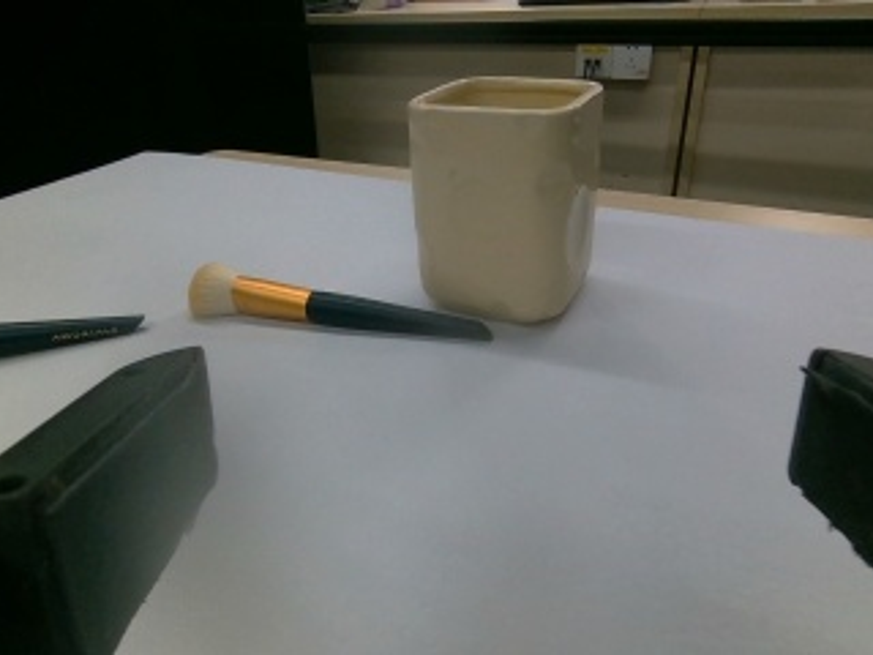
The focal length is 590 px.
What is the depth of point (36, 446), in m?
0.063
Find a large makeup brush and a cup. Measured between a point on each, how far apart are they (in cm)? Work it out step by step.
Large makeup brush: at (227, 293), depth ~ 32.3 cm
Cup: at (506, 129), depth ~ 25.5 cm
Offset across the image ~ 16.0 cm
Depth offset = 32.3 - 25.5 = 6.8 cm
Distance = sqrt(offset across the image**2 + depth offset**2) = sqrt(16.0**2 + 6.8**2) = 17.4 cm
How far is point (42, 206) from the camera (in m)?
0.524
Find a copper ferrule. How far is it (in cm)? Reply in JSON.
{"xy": [265, 298], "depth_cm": 31.9}
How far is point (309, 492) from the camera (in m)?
0.218
